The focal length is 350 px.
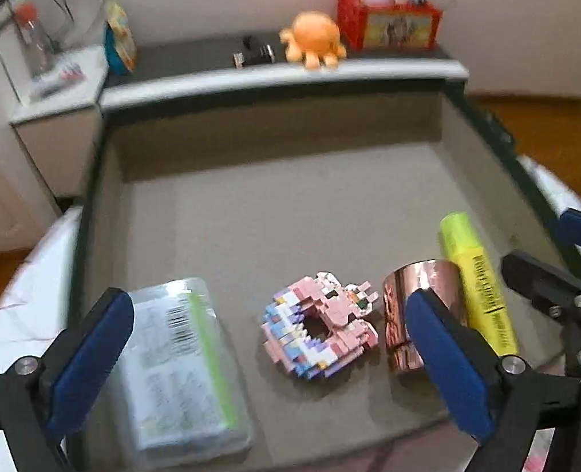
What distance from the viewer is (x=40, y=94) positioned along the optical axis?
0.781m

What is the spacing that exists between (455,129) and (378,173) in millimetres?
76

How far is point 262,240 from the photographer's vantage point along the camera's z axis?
9.00 inches

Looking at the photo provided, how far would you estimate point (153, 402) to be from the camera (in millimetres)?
139

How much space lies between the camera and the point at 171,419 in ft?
0.443

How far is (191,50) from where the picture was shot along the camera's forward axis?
97.4 centimetres

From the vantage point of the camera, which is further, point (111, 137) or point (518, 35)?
point (518, 35)

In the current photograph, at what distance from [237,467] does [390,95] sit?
0.892 ft

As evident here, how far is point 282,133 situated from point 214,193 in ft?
0.224

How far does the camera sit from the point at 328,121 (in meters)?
0.259

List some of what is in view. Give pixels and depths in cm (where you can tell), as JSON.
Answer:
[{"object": "shallow tray", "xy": [475, 136], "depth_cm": 23.3}, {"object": "yellow marker", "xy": [478, 285], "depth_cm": 18.9}, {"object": "clear packet", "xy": [177, 371]}, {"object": "copper roll", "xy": [423, 276], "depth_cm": 17.0}, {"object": "pink brick model", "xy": [317, 325], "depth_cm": 18.2}]

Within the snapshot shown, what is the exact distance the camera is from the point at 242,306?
0.201 m

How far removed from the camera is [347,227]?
236 millimetres

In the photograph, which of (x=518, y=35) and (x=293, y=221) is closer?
(x=293, y=221)

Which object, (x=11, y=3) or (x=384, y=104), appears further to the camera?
(x=11, y=3)

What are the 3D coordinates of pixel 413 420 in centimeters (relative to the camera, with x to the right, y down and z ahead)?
(6.8, 10.2, 16.6)

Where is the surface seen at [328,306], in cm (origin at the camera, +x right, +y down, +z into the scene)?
(2.0, 3.7, 18.0)

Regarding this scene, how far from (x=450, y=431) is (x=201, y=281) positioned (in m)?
0.173
